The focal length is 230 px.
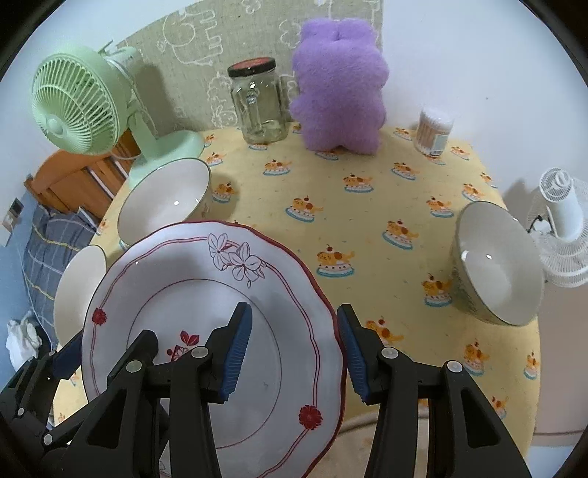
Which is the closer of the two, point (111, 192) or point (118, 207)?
point (118, 207)

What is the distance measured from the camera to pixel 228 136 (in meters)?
0.374

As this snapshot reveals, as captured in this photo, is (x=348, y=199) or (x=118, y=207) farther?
(x=118, y=207)

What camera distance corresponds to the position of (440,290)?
7.77 inches

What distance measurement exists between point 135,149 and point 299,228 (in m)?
0.497

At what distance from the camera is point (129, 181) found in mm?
346

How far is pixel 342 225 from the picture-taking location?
25.0 cm

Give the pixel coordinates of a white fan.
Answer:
(562, 228)

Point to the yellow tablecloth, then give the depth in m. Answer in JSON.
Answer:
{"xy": [368, 206], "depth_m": 0.259}

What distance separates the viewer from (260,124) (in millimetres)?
306

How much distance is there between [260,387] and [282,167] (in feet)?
0.917

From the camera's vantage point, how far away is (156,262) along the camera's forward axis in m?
0.135

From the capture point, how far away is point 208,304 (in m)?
0.138

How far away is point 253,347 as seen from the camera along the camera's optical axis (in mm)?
127

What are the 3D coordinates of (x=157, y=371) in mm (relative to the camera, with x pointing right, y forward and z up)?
(-50, 64, -44)

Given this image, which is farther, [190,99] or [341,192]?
[190,99]

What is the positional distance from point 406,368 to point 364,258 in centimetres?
16.9

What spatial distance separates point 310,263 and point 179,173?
19.4 centimetres

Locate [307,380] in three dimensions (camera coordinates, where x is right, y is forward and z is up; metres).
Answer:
(0.008, 0.098, -0.063)

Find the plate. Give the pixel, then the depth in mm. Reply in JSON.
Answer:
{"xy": [191, 291], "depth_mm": 141}
